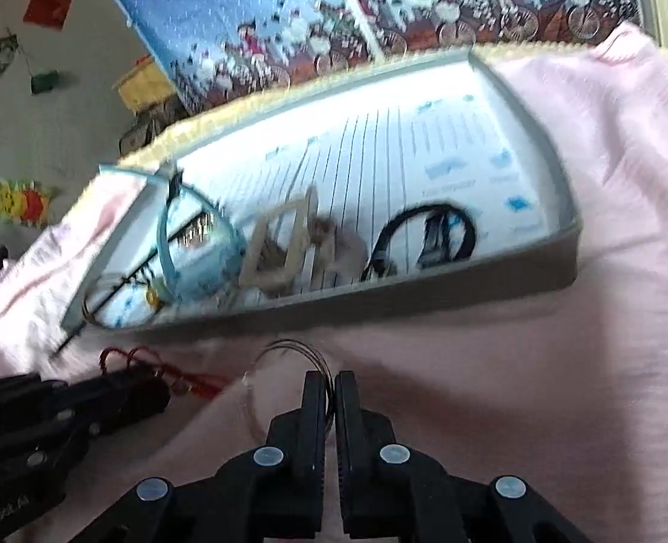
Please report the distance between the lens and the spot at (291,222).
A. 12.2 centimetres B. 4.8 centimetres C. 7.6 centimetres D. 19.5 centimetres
D
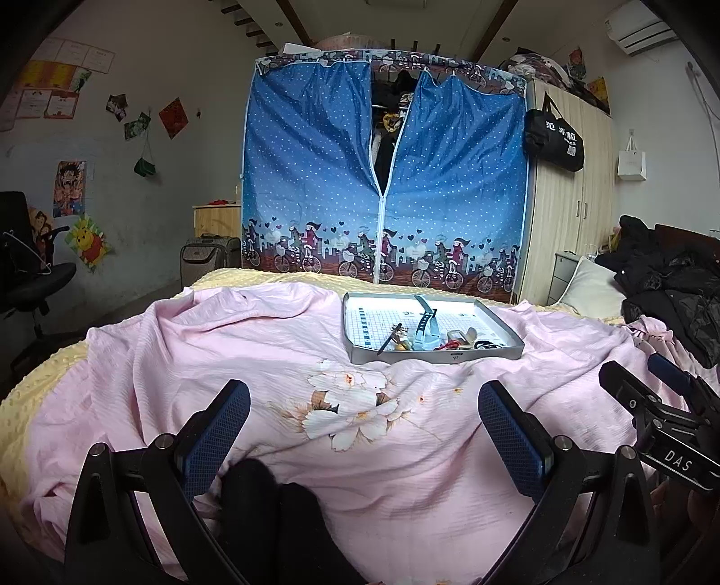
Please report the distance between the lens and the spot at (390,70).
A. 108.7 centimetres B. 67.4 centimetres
A
